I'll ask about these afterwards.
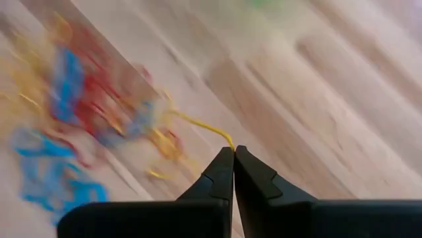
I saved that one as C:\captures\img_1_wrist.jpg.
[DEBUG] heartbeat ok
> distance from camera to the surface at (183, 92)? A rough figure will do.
236 mm
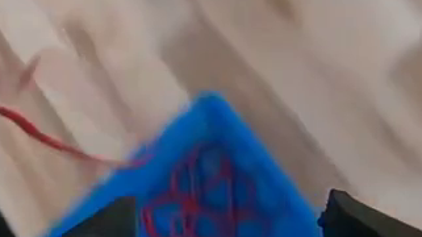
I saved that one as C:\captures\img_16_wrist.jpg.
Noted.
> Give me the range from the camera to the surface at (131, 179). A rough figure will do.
246 mm
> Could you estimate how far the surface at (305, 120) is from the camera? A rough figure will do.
263 mm
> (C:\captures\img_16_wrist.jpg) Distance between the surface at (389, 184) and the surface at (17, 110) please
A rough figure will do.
267 mm
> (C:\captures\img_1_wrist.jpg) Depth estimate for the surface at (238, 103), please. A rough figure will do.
230 mm
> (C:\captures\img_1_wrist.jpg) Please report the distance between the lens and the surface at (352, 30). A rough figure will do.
216 mm
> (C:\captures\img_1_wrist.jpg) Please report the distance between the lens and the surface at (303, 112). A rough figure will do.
224 mm
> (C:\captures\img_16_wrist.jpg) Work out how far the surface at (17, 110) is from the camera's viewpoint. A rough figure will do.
324 mm
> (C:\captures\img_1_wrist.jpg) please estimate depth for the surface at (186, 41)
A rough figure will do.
234 mm
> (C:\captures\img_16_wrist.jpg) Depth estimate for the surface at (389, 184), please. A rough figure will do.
250 mm
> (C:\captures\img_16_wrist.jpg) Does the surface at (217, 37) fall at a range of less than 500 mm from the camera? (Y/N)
Y
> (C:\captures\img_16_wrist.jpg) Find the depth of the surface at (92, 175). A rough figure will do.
307 mm
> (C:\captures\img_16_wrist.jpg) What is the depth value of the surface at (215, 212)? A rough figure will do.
280 mm
